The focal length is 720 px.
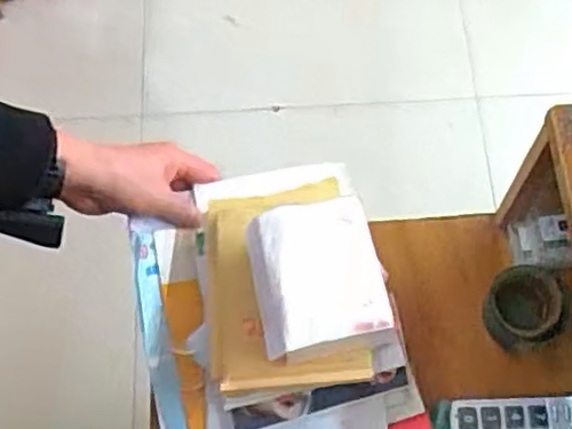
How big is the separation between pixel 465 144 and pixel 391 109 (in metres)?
0.193

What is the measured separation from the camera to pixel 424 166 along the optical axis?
1.742 meters

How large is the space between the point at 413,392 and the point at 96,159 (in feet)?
1.121

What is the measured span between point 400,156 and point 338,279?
3.981 ft

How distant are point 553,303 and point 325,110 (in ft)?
3.709

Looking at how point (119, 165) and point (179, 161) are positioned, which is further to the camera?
point (179, 161)

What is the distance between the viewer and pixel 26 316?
1609mm

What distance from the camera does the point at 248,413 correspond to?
64.5 centimetres

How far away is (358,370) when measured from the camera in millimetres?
597

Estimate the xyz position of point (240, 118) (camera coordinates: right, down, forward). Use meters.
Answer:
(-0.110, -0.234, 1.788)

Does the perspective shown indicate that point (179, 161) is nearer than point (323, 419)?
No

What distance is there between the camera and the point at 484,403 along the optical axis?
0.652 meters

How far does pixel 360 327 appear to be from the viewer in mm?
564

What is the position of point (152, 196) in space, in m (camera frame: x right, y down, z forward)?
(-0.117, -0.016, 0.644)

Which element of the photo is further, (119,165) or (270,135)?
(270,135)

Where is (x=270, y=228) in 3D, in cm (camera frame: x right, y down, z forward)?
(-1.3, 1.1, 59.5)

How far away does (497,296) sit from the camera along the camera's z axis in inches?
27.20

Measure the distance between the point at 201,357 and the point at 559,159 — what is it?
347 mm

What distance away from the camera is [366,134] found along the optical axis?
5.716 ft

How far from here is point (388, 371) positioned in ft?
2.049

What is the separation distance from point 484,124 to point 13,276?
112.8 centimetres

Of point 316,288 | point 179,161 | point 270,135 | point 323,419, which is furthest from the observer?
point 270,135

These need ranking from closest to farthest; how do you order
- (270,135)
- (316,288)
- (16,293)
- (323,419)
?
(316,288), (323,419), (16,293), (270,135)
